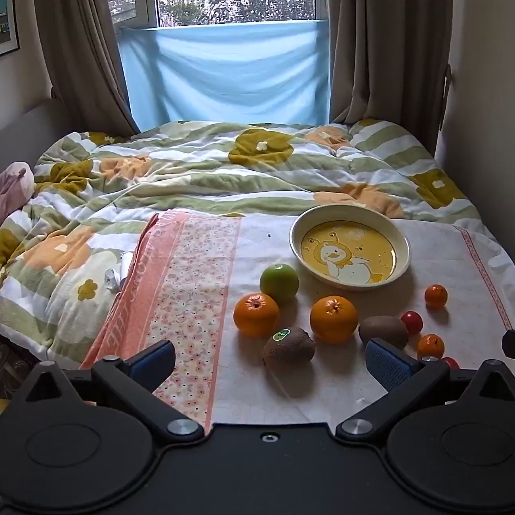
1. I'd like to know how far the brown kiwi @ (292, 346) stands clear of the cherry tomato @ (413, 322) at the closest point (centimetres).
13 centimeters
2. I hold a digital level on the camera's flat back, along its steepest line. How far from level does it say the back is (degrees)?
45°
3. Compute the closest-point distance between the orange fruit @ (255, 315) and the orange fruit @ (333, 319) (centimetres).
4 centimeters
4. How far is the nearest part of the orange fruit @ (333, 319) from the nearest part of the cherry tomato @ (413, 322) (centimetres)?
7 centimeters
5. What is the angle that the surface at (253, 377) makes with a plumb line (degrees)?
90°
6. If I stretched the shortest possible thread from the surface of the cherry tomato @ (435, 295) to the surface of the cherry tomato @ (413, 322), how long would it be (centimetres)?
4 centimeters
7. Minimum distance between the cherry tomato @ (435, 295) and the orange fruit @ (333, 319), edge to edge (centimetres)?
13 centimeters
